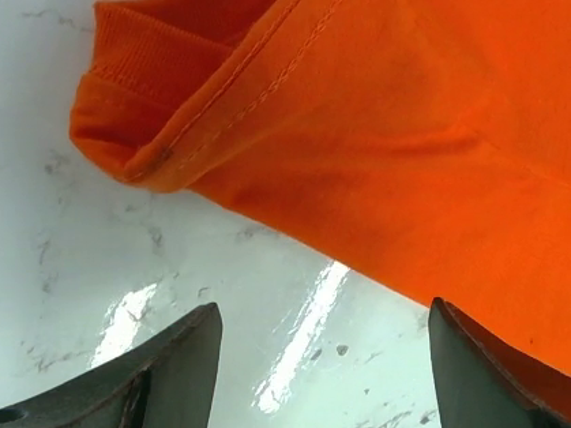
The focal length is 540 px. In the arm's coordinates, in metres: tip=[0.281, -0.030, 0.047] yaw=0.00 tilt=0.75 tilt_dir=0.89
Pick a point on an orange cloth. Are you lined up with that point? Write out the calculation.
Orange cloth: pixel (498, 115)
Where the gripper would land, going straight down: (263, 273)
Error right in the image ~ 0.093 m
Error up in the image ~ 0.049 m
Image right, in the arm's axes = (cos(yaw), sin(yaw)) = (cos(0.00), sin(0.00)) = (1.000, 0.000)
Image up, in the arm's axes = (-sin(yaw), cos(yaw)) = (0.000, 1.000)
Move = error right * image right + error up * image up = 0.093 * (1.000, 0.000) + 0.049 * (0.000, 1.000) = (0.093, 0.049) m
Goal = tip + move = (0.281, -0.030) + (0.093, 0.049) = (0.374, 0.019) m
Distance to move = sqrt(0.093**2 + 0.049**2) = 0.105 m
Lined up (within 0.02 m)? 0.105 >= 0.02, so no
